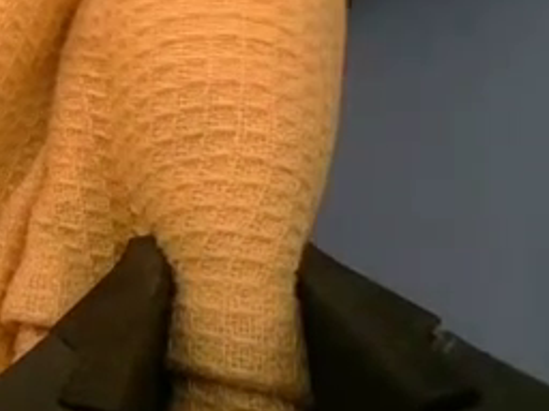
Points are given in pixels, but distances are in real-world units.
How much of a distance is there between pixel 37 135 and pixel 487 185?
9.3cm

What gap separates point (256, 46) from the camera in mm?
101

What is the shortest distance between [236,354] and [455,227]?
7.2cm

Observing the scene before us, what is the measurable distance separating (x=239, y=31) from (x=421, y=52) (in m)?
0.067

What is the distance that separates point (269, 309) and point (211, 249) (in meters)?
0.011

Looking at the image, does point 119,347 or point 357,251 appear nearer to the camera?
point 119,347

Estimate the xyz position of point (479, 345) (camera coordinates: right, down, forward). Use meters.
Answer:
(0.038, 0.026, 0.143)

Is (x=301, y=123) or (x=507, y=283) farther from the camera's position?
(x=507, y=283)

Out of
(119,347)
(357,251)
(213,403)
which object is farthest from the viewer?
(357,251)

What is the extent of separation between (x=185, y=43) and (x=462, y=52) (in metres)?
0.081

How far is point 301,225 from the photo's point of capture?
3.90 inches

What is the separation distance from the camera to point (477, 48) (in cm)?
16.4

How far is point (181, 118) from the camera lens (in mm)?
100

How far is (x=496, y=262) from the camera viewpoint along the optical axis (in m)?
0.150

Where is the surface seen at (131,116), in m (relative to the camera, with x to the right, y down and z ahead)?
(-0.022, -0.014, 0.104)

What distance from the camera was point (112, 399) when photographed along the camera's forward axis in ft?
0.201

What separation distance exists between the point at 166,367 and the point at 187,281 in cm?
1.2

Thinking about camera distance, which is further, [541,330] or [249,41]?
[541,330]

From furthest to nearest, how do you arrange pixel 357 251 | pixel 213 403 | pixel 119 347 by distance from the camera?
pixel 357 251, pixel 213 403, pixel 119 347

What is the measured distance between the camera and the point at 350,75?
14.8 cm

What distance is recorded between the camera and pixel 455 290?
0.472 ft

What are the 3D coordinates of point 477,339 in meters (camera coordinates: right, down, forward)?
(0.038, 0.025, 0.143)

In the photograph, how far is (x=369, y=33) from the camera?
153 millimetres
